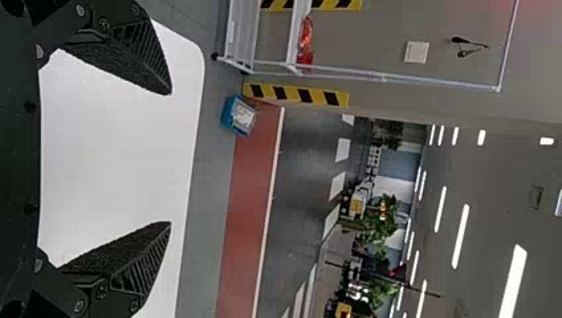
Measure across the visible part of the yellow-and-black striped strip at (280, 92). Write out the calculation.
Actual size ≈ 78.4 cm
Opposite edges: (243, 89), (347, 99)
Size in pixels = √((347 - 243)² + (99 - 89)²) = 104 px
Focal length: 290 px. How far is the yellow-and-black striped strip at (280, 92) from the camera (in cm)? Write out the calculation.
Distance from the camera = focal length × actual size / size in pixels = 290 × 78.4 / 104 = 218.6 cm
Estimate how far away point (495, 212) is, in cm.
416.5
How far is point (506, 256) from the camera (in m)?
3.552
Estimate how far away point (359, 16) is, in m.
1.849
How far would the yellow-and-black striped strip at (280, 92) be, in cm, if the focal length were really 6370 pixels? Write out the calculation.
Distance from the camera = focal length × actual size / size in pixels = 6370 × 78.4 / 104 = 4802.0 cm
